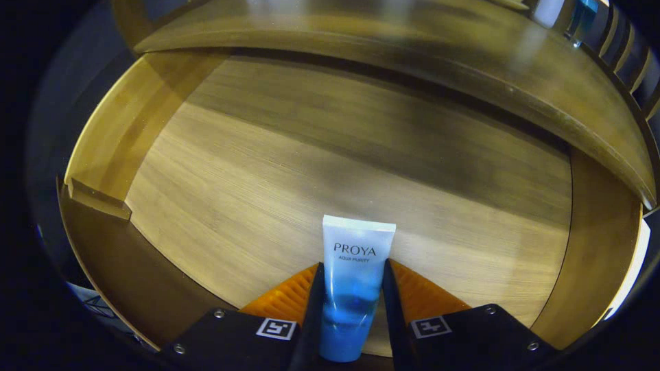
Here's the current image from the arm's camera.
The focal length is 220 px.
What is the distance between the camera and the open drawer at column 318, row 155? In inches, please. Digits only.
7.2
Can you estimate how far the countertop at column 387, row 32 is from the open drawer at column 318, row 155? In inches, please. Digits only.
4.8
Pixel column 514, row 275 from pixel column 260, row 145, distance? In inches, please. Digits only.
10.4
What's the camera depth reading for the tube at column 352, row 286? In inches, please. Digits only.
4.9
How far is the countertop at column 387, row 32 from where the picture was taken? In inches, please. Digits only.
3.1
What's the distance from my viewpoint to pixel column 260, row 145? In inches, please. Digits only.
7.5
